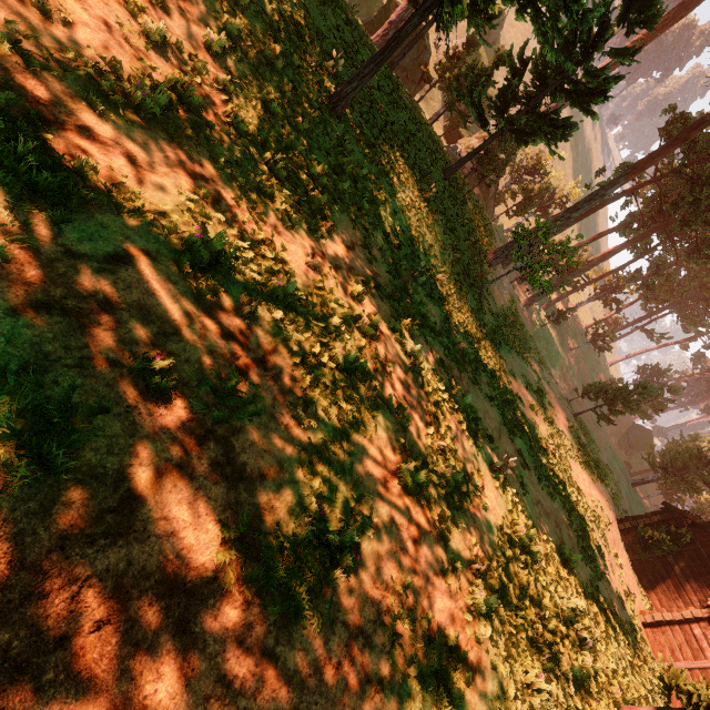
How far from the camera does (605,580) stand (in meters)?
14.1

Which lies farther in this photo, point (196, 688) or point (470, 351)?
point (470, 351)

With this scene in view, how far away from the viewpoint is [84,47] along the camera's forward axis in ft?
19.0

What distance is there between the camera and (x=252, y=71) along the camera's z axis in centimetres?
975

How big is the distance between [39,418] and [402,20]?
3572 centimetres

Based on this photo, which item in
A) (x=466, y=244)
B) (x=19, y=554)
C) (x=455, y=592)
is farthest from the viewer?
(x=466, y=244)

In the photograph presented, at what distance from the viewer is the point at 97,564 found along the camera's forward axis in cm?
301

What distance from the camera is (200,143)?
277 inches

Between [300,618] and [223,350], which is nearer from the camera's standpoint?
[300,618]

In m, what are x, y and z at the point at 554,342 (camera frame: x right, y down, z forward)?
(23.03, -1.48, 41.06)

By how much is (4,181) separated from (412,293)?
35.2ft

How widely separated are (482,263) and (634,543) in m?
19.6

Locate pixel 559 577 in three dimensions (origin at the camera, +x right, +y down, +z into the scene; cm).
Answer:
(605, 658, 1050)

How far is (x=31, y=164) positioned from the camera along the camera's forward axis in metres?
4.27

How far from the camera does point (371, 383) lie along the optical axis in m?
7.70

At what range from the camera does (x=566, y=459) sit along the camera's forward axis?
59.6 feet

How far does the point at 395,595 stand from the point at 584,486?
17.5m

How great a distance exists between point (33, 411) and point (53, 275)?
62.2 inches

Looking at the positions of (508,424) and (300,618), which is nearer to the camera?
(300,618)

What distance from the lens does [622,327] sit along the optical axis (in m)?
53.2

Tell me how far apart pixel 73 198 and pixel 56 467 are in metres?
3.35

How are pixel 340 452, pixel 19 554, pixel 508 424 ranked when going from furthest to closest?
pixel 508 424, pixel 340 452, pixel 19 554

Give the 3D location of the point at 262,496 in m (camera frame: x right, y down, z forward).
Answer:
(-1.17, 1.78, 4.47)
